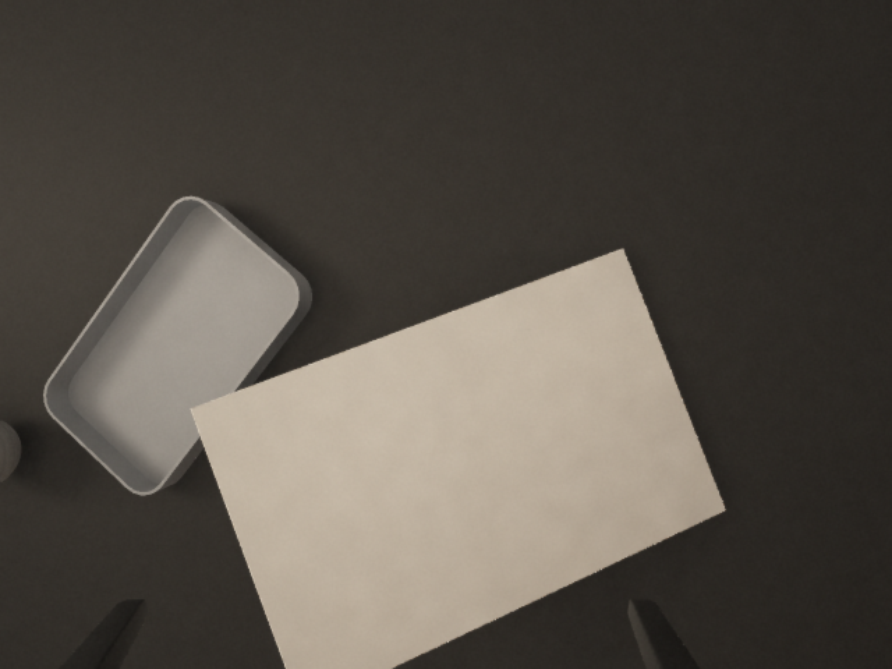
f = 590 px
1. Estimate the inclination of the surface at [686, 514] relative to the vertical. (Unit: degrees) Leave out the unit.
70
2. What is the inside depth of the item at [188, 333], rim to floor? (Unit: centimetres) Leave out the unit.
1.4
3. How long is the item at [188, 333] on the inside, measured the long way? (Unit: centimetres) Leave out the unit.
13.7
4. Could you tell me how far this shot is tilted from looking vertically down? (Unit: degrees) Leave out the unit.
10
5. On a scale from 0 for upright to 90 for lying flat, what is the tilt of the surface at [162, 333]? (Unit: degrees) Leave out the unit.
90
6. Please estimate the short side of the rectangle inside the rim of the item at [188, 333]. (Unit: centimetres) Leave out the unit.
8.0
